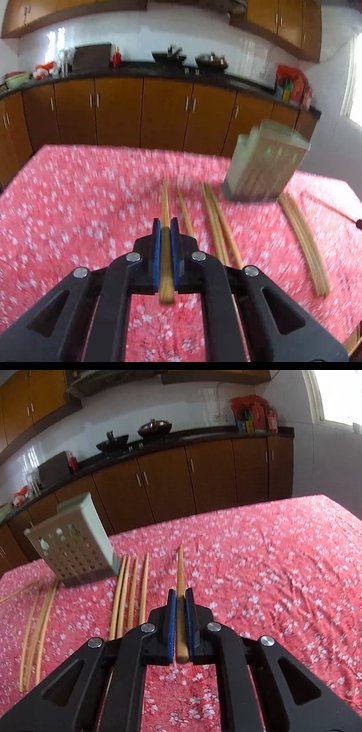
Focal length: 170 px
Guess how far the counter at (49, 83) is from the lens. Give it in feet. 3.0
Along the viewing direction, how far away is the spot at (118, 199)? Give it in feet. 0.9
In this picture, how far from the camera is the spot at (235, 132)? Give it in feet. 4.9
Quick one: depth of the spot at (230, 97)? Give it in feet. 4.2
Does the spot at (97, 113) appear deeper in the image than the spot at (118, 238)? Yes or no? yes
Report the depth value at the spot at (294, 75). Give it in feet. 4.6
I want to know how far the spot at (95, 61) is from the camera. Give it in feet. 4.2
